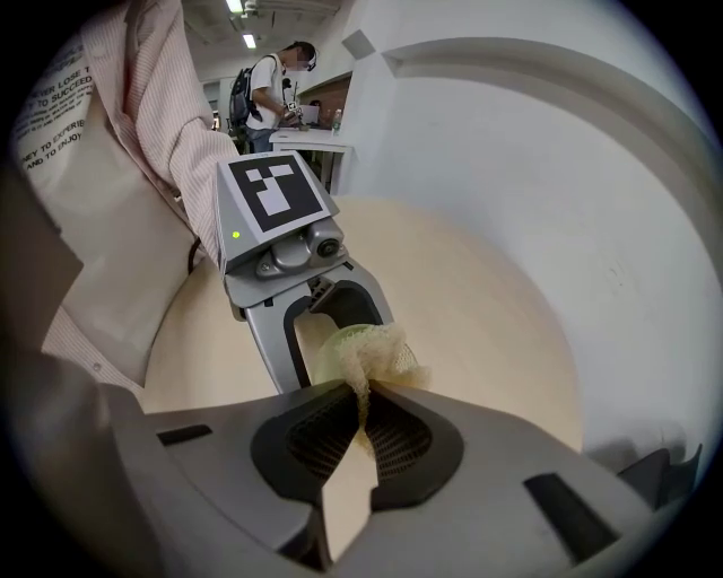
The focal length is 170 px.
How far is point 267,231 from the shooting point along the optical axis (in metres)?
0.09

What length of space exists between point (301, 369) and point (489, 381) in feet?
0.99

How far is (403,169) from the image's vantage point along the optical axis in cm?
85.7

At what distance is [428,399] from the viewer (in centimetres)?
7.7

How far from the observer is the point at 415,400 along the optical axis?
0.08 metres

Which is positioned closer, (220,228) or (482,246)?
(220,228)

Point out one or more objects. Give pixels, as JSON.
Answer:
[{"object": "yellowish mesh sponge", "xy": [368, 352]}]

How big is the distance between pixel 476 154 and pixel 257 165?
0.83m

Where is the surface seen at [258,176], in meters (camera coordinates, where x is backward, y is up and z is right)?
(-0.082, 0.070, -0.063)

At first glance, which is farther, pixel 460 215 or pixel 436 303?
pixel 460 215

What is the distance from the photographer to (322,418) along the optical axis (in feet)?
0.22

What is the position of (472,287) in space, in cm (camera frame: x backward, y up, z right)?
(-35.5, 1.0, 25.4)

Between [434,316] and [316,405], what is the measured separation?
10.06 inches

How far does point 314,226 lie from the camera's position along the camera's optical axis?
0.11 metres

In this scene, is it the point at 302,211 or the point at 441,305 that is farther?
the point at 441,305

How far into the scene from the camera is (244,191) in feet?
0.25

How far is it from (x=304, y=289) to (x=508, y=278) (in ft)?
1.93

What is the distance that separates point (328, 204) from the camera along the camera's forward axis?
0.12m
